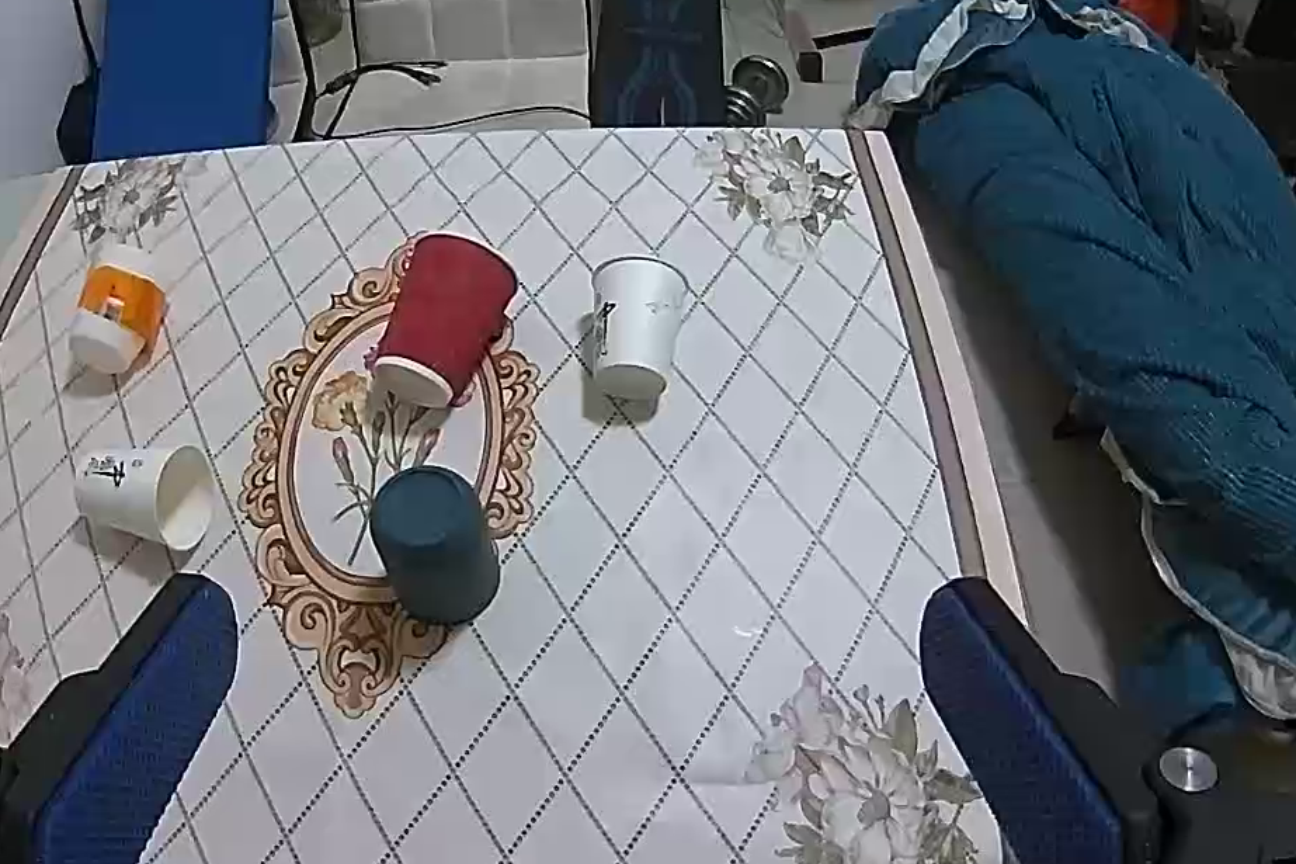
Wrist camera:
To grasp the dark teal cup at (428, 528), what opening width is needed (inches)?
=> Around 2.5 inches
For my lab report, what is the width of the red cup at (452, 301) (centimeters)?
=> Around 7.3 centimeters
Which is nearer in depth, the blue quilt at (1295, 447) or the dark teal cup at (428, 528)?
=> The dark teal cup
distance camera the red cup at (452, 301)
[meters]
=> Around 0.605 meters
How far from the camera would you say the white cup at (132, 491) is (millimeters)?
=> Around 517 millimeters
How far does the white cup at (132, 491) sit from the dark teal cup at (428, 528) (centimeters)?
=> Around 22.1 centimeters
